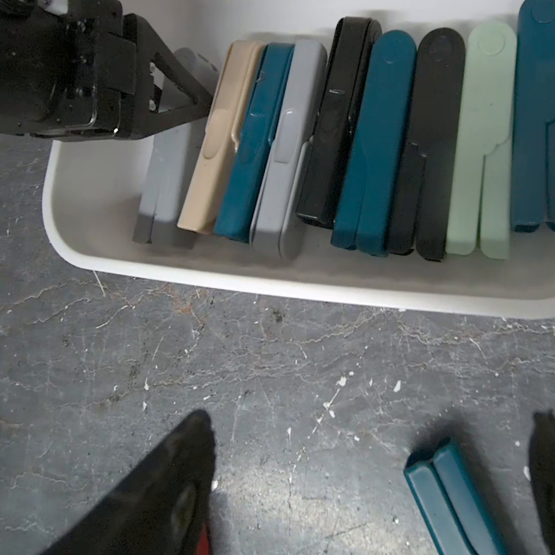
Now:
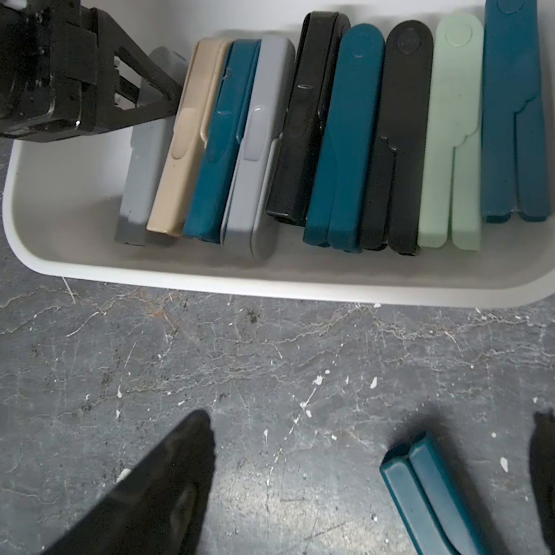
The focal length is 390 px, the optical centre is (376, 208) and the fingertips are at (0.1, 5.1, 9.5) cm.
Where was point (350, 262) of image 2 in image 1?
[376, 266]
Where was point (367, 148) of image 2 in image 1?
[396, 153]
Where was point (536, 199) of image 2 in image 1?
out of view
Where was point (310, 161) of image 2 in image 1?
[339, 165]
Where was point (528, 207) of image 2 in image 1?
out of view
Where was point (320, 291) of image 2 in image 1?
[345, 294]
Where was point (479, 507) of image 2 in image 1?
[501, 515]
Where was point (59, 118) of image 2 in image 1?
[100, 127]
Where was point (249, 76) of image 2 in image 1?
[282, 80]
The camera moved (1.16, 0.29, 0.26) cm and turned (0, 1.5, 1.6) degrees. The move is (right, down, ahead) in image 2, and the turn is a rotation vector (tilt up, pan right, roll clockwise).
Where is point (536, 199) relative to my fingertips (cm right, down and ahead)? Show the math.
Same point in image 1: out of view, so can't triangulate
Estimated depth ≈ 21.5 cm
Right of the camera = (x - centre x) × depth / focal length = (536 - 376) × 21.5 / 390 = 8.8 cm
Down from the camera = (y - centre y) × depth / focal length = (199 - 208) × 21.5 / 390 = -0.5 cm
From the fingertips = (right, down, depth) - fingertips = (8.8, -0.5, 21.5) - (0.1, 5.1, 9.5) = (8.7, -5.6, 12.0) cm
Between the fingers? no
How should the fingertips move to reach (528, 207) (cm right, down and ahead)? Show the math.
Same point in image 1: out of view, so can't triangulate
Estimated depth ≈ 21.5 cm
Right of the camera = (x - centre x) × depth / focal length = (528 - 376) × 21.5 / 390 = 8.4 cm
Down from the camera = (y - centre y) × depth / focal length = (207 - 208) × 21.5 / 390 = -0.1 cm
From the fingertips = (right, down, depth) - fingertips = (8.4, -0.1, 21.5) - (0.1, 5.1, 9.5) = (8.3, -5.2, 12.0) cm
Between the fingers? no
